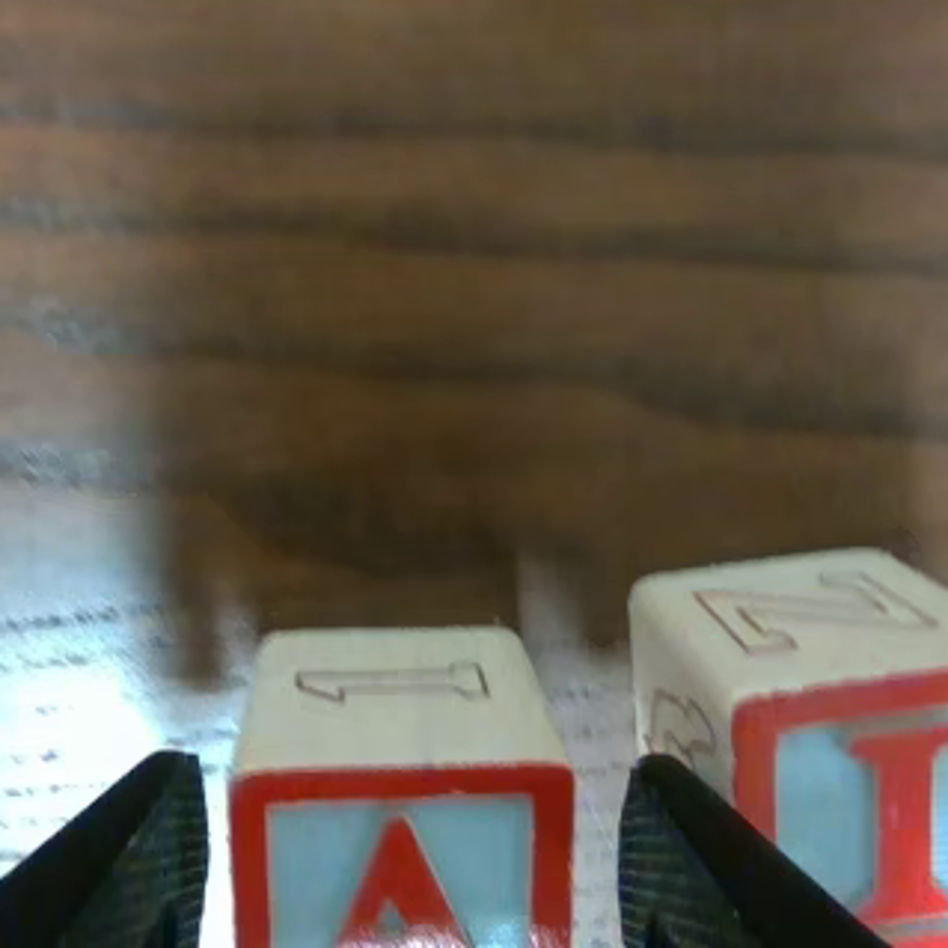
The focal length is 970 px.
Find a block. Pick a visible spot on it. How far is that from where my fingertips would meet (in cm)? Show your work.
Where the fingertips would meet: pixel (396, 803), depth: about 9.5 cm
Block: pixel (402, 768), depth: about 8.1 cm
Forward = object depth - fingertip depth = 8.1 - 9.5 = -1.4 cm
Right of the fingertips: about 0.1 cm
Down from the fingertips: about -0.8 cm
Total distance = sqrt(forward^2 + right^2 + down^2) = sqrt((-1.4)^2 + 0.1^2 + (-0.8)^2) = 1.6 cm
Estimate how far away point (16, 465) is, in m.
0.103
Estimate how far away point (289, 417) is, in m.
0.104
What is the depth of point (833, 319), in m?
0.105
